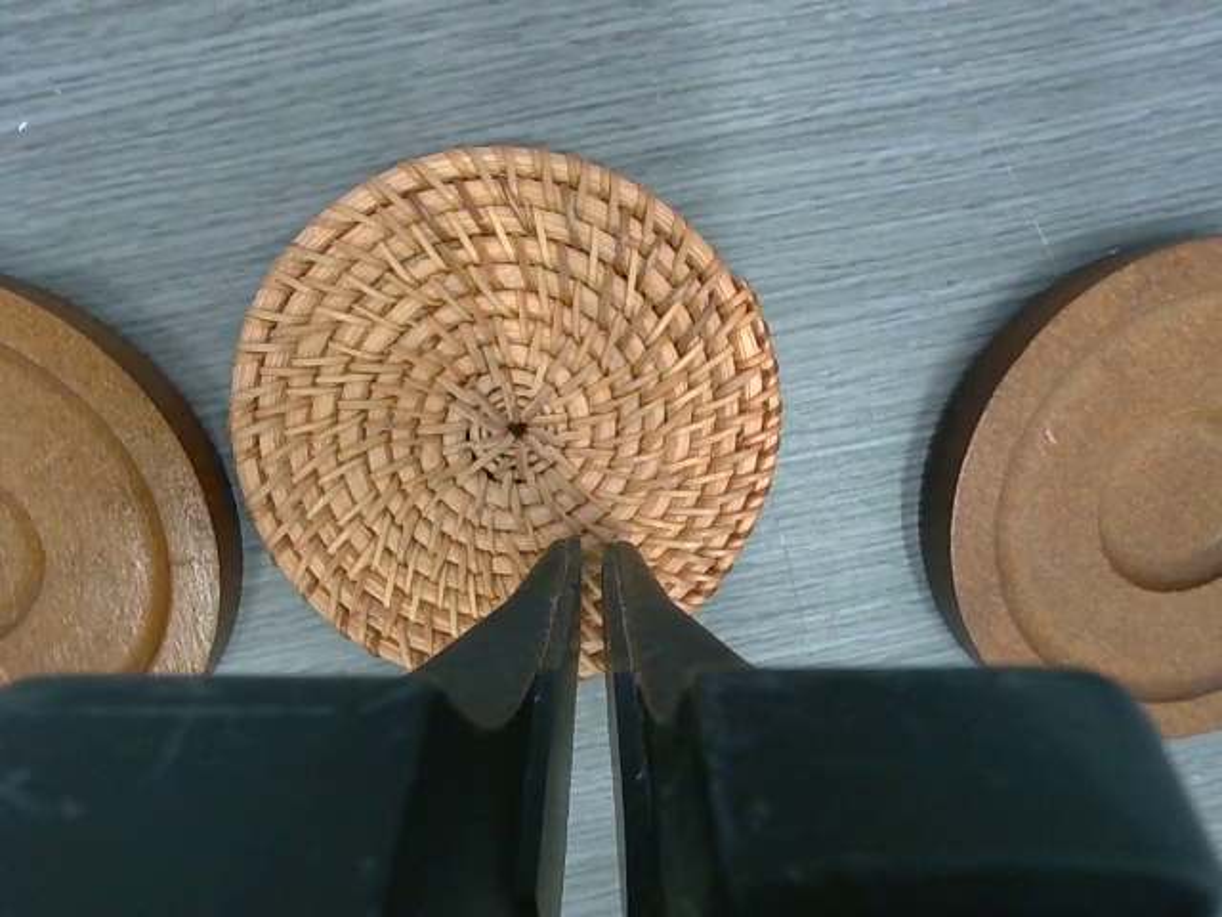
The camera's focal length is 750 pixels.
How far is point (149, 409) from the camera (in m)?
0.133
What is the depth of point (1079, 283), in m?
0.145
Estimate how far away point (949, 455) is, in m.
0.152
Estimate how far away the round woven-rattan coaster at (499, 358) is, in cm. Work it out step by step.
Actual size ~ 10.0 cm
Edges: (234, 399), (779, 417)
Size in pixels = sqrt((779 - 234)**2 + (417 - 399)**2) = 545 px
Depth = focal length * actual size / size in pixels = 750 * 10.0 / 545 = 13.8 cm
